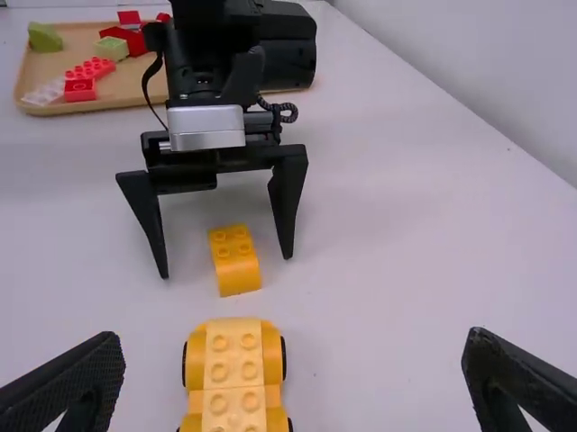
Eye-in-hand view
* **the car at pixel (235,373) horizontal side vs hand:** left
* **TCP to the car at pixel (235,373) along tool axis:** 6.4 centimetres
